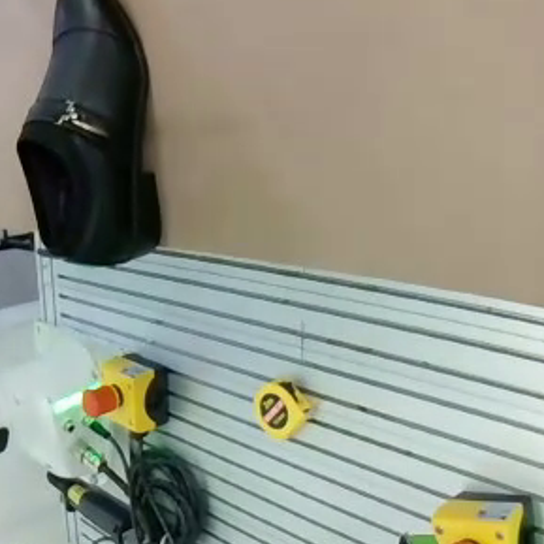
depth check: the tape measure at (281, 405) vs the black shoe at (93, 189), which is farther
the tape measure
